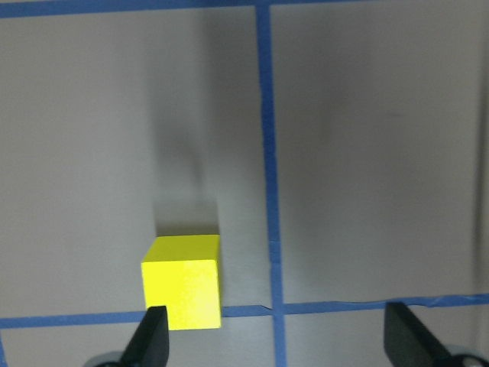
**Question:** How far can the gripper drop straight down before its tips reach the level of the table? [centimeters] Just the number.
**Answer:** 12.3

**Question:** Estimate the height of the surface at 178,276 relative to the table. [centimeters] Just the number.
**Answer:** 4.8

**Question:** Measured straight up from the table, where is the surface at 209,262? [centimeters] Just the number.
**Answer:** 4.7

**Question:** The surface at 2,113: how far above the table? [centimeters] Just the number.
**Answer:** 0.0

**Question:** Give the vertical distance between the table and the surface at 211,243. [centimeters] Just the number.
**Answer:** 1.8

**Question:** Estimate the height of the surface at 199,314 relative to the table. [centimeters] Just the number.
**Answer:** 4.9

